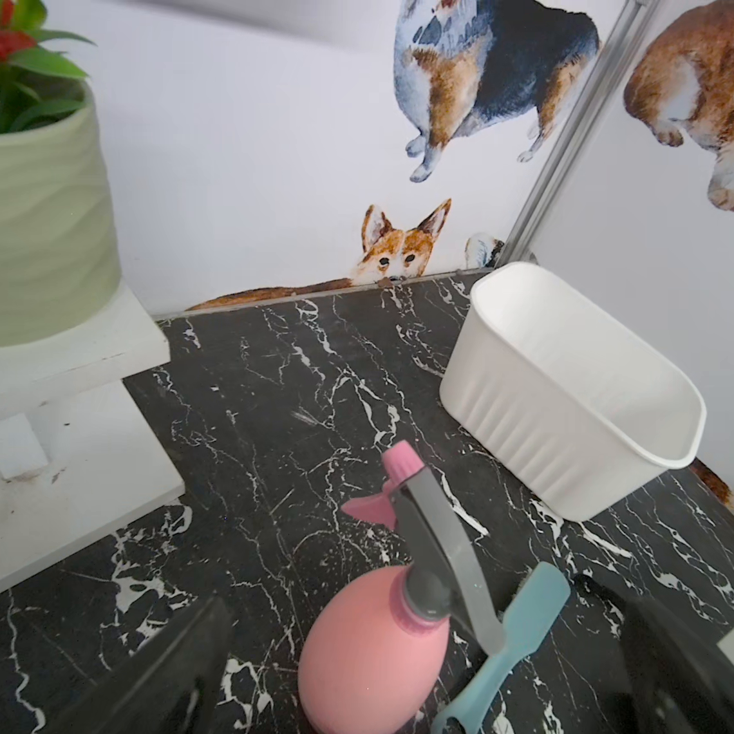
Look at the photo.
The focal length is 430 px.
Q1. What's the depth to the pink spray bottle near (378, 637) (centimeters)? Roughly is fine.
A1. About 21 cm.

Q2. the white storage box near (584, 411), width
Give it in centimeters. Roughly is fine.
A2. About 21 cm.

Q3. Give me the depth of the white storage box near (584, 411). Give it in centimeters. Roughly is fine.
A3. About 36 cm.

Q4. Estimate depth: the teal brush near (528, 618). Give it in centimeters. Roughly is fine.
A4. About 35 cm.

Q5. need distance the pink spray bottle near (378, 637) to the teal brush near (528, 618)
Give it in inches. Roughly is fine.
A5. About 7 in.

